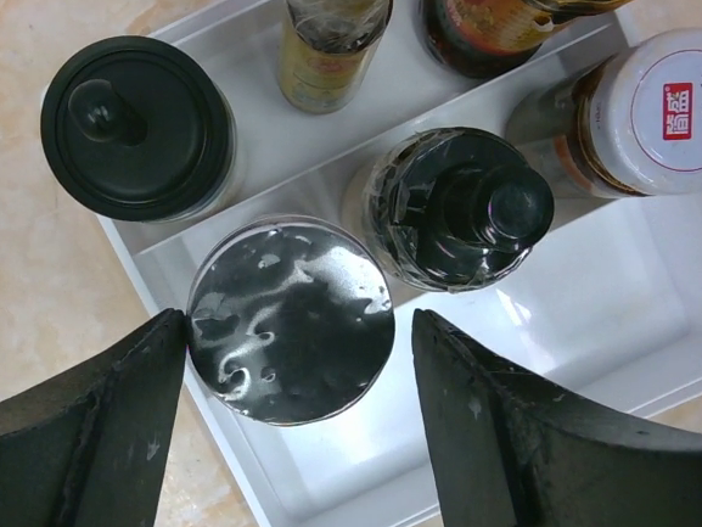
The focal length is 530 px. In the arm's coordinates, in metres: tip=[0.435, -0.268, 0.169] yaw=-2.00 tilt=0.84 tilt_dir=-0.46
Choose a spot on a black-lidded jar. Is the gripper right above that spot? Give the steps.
Black-lidded jar: at (136, 124)
Going straight down, the gripper lands at: (298, 323)
Error right in the image ≈ -0.049 m
Error up in the image ≈ 0.059 m
Image right, in the arm's axes = (cos(yaw), sin(yaw)) = (cos(-2.00), sin(-2.00)) = (-0.416, -0.909)
Image up, in the arm's axes = (-sin(yaw), cos(yaw)) = (0.909, -0.416)
Move = error right × image right + error up × image up = -0.049 × (-0.416, -0.909) + 0.059 × (0.909, -0.416) = (0.074, 0.020) m
Goal = tip + move = (0.435, -0.268) + (0.074, 0.020) = (0.509, -0.248) m
Length of the move = √(0.074² + 0.020²) = 0.077 m
Lined up (within 0.02 m)? 0.077 ≥ 0.02, so no
